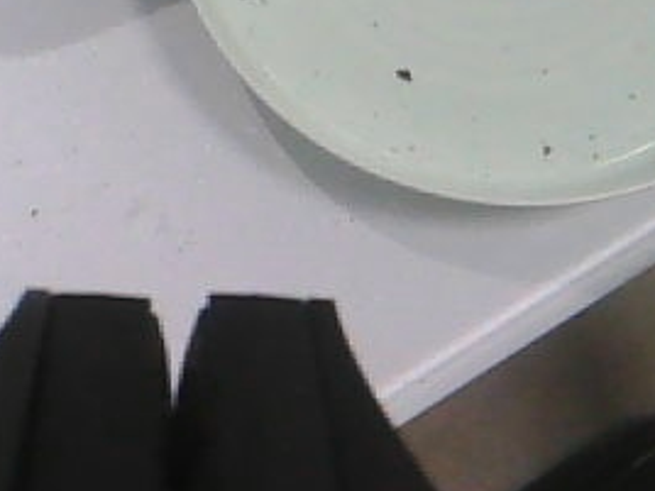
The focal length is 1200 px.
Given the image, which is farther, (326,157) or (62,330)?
(326,157)

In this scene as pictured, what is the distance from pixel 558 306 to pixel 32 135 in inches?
5.84

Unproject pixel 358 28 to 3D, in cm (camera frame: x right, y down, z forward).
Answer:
(0.9, -6.0, 33.3)

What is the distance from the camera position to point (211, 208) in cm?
32.5

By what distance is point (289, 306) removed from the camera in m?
0.113

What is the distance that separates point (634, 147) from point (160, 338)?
246 millimetres

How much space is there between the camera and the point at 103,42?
0.331 metres

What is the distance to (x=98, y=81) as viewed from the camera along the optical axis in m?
0.329

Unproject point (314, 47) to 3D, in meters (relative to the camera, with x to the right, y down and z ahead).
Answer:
(-0.003, -0.055, 0.331)

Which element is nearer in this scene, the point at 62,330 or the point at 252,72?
the point at 62,330

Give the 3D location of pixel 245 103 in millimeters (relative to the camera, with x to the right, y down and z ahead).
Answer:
(-22, -39, 332)

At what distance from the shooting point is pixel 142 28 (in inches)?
13.12

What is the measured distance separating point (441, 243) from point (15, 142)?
11.9 cm

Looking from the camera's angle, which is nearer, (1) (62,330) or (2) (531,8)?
(1) (62,330)

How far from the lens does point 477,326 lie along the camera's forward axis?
1.068 feet

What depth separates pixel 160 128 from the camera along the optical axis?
328 mm

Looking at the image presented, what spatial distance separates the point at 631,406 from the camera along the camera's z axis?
1.115m

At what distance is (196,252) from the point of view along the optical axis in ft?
1.058

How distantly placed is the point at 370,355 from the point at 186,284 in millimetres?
51
